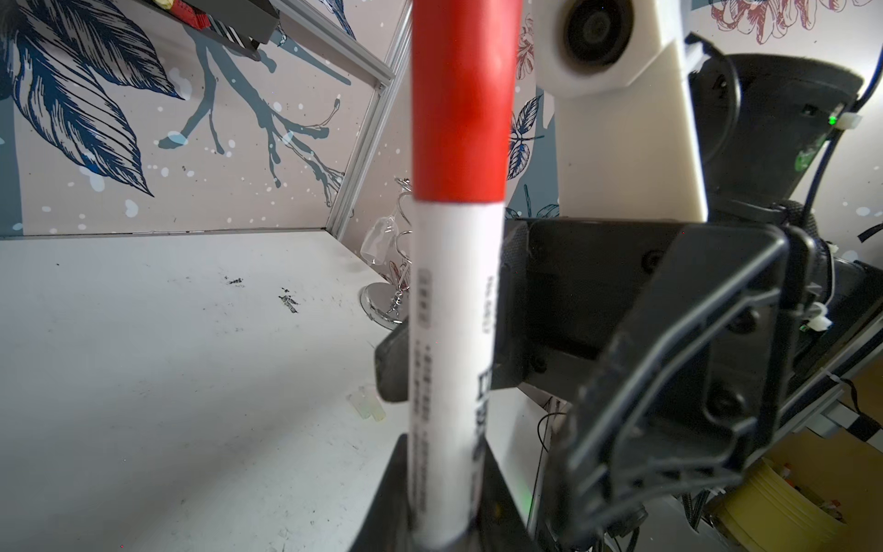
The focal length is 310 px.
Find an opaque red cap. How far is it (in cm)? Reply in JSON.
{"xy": [464, 43], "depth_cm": 4.1}
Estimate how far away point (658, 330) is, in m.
0.062
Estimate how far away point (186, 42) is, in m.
0.472
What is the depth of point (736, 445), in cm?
8.2
